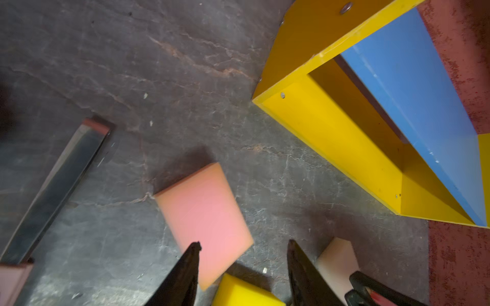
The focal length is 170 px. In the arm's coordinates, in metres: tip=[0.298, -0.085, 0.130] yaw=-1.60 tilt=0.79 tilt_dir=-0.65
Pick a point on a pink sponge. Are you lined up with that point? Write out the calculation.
Pink sponge: pixel (204, 212)
Where the gripper would land if lowered vertically: (193, 219)
Error right in the image ≈ 0.012 m
Error up in the image ≈ 0.005 m
Image right, in the arm's axes = (cos(yaw), sin(yaw)) = (cos(-1.60), sin(-1.60)) = (-0.029, -1.000)
Image up, in the arm's axes = (-sin(yaw), cos(yaw)) = (1.000, -0.029)
Move = error right × image right + error up × image up = 0.012 × (-0.029, -1.000) + 0.005 × (1.000, -0.029) = (0.005, -0.012) m
Goal = tip + move = (0.298, -0.085) + (0.005, -0.012) = (0.303, -0.097) m
Distance to move = √(0.005² + (-0.012)²) = 0.013 m
Lined up (within 0.02 m)? 0.013 < 0.02, so yes
